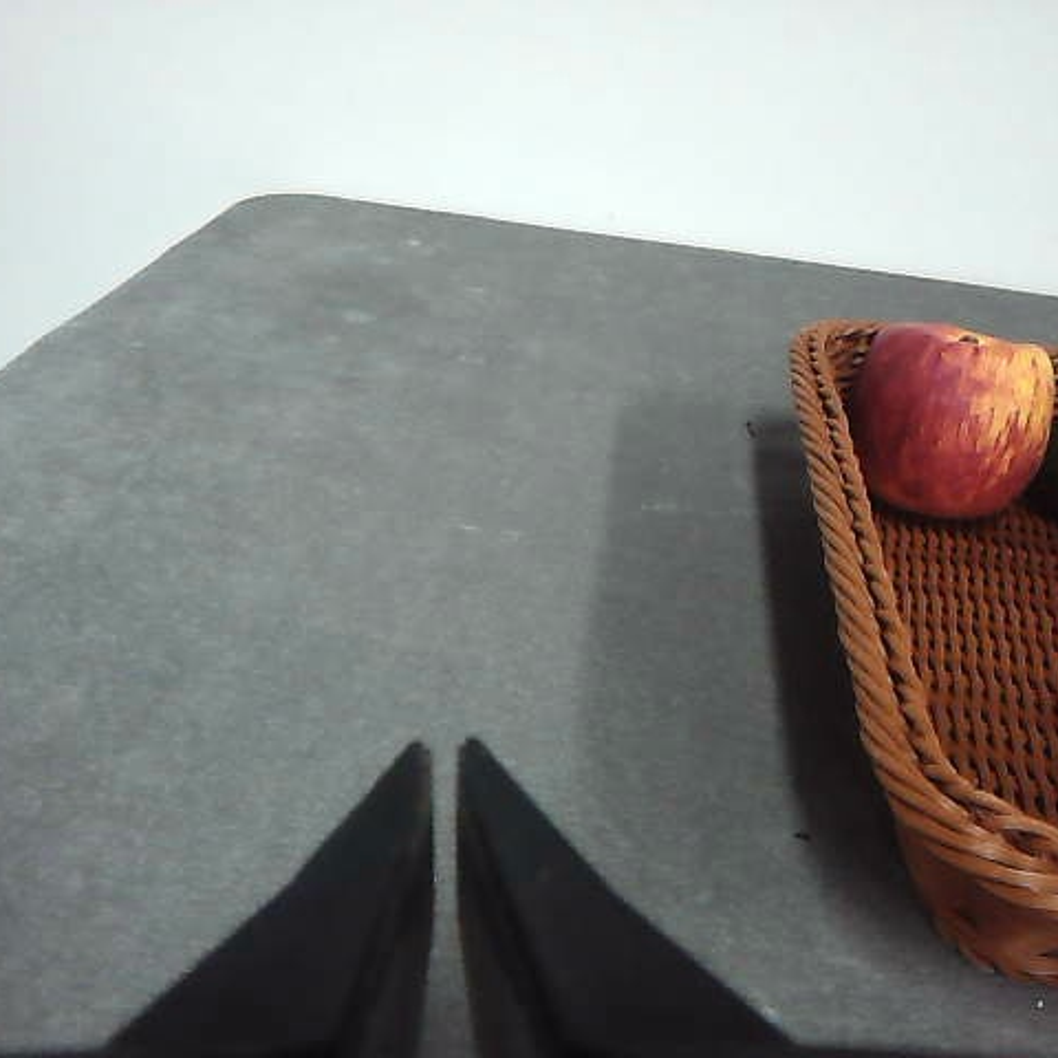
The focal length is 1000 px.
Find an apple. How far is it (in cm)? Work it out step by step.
Pixel: (951, 402)
Endpoints: (926, 515), (970, 330)
Size in pixels = √((970 - 926)² + (515 - 330)²) = 190 px
Real size ≈ 6.8 cm
Distance = focal length · real size / size in pixels = 1000 · 6.8 / 190 = 35.8 cm
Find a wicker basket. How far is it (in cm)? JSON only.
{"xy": [986, 655], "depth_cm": 32.1}
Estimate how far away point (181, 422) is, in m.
0.425
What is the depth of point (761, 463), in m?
0.437
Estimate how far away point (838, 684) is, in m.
0.319
